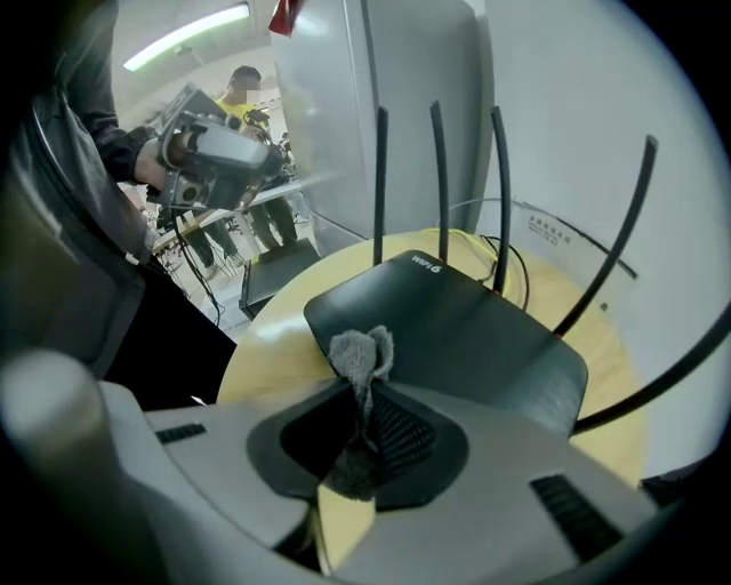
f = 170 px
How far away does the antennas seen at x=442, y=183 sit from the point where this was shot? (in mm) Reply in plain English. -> The image puts the antennas seen at x=442, y=183 at a depth of 168 mm.
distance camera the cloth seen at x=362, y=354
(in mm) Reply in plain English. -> Relative to the camera, the cloth seen at x=362, y=354 sits at a depth of 106 mm.
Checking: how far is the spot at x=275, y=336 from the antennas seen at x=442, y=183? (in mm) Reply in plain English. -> The antennas seen at x=442, y=183 lies at a distance from the spot at x=275, y=336 of about 273 mm.
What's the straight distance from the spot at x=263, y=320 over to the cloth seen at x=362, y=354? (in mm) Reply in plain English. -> Going straight from the spot at x=263, y=320 to the cloth seen at x=362, y=354 covers 186 mm.
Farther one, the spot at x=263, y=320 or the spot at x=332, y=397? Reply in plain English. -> Seen from the camera, of the spot at x=263, y=320 and the spot at x=332, y=397 the further one is the spot at x=263, y=320.
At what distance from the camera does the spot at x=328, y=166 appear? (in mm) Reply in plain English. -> The camera is separated from the spot at x=328, y=166 by 416 mm.
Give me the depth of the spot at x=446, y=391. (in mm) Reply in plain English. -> The estimated depth of the spot at x=446, y=391 from the camera is 103 mm.
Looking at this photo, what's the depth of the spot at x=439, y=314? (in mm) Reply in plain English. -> The distance between the lens and the spot at x=439, y=314 is 150 mm.
